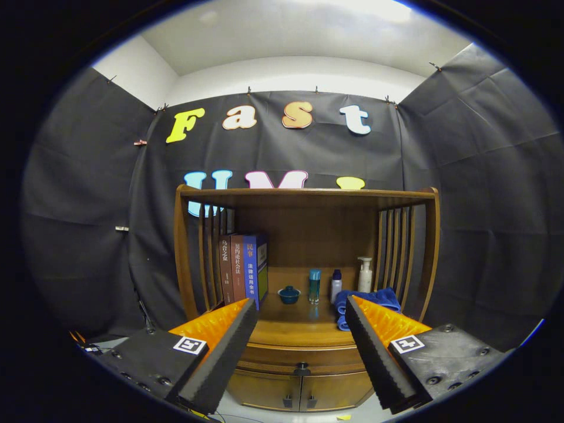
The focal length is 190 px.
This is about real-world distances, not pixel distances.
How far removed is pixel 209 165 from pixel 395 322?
1.20 meters

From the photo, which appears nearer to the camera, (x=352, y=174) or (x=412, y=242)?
(x=412, y=242)

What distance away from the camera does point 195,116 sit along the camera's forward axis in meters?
1.15

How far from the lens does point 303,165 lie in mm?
1062

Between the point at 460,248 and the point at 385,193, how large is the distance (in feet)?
2.53

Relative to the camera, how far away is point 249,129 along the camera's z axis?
111.5cm

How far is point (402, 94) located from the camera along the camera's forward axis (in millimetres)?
1125

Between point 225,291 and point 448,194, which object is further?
point 448,194

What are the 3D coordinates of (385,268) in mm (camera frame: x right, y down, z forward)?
(339, 215, 546)

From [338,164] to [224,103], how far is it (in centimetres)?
97.9

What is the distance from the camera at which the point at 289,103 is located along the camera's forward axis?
3.715 ft

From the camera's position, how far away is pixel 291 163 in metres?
1.07

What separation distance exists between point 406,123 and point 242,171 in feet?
4.01

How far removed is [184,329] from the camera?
8.0 cm

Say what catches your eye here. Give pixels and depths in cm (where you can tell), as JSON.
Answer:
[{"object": "folded blue towel", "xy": [388, 298], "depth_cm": 42.9}, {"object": "white-and-blue bottle", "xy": [335, 285], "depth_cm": 55.7}, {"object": "countertop", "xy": [297, 329], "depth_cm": 40.4}, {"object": "small blue lidded bowl", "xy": [289, 294], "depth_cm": 56.3}, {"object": "small dark knob", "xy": [302, 370]}, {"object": "white pump bottle", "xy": [365, 274], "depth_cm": 56.6}]

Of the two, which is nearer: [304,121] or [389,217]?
[389,217]

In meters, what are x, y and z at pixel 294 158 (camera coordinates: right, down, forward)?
(0.064, -0.353, 1.073)

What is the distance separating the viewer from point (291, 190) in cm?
35.5
